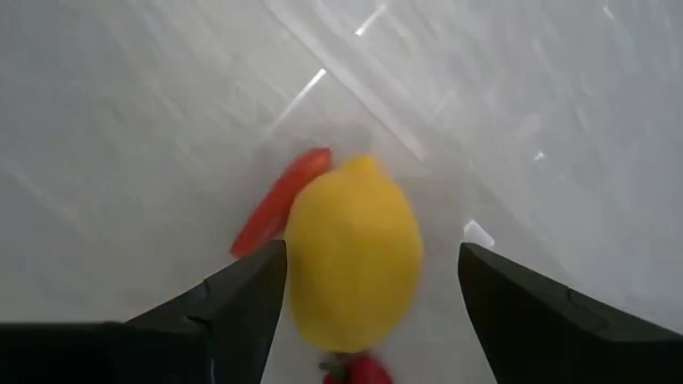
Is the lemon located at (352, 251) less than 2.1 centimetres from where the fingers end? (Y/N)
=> Y
